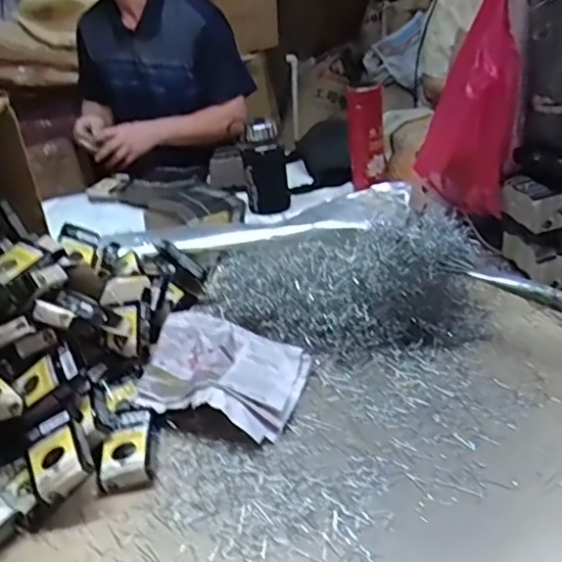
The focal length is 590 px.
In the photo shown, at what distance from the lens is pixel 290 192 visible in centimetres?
119.6

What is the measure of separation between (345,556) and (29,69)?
2145mm

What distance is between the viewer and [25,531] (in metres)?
0.566

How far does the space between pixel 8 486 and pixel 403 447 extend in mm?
399

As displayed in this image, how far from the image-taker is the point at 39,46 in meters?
2.121

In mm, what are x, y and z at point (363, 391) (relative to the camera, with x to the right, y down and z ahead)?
(96, 128, 685)

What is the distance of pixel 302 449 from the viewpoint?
2.028 ft

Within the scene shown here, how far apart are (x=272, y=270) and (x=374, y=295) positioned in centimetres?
14.0

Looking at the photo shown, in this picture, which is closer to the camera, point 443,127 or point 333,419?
point 333,419

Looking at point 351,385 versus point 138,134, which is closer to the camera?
point 351,385

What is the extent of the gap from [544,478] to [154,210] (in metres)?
0.791

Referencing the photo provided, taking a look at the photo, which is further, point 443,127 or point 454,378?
point 443,127

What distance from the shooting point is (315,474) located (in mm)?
589

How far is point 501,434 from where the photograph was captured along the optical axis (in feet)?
1.992

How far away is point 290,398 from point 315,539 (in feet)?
0.591

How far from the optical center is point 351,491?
568 millimetres

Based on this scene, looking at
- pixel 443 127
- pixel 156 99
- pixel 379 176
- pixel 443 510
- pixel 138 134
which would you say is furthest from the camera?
pixel 156 99

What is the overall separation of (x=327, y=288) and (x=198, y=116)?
2.525ft

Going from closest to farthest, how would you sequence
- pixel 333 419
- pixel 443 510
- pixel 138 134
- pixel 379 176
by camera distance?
pixel 443 510
pixel 333 419
pixel 379 176
pixel 138 134

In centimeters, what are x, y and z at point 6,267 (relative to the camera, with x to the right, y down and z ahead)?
(-33.5, -1.6, 72.3)

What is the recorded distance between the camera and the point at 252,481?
590 mm

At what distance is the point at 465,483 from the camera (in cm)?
56.1

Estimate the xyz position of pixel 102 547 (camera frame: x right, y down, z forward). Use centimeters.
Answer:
(-16.4, 24.5, 54.4)
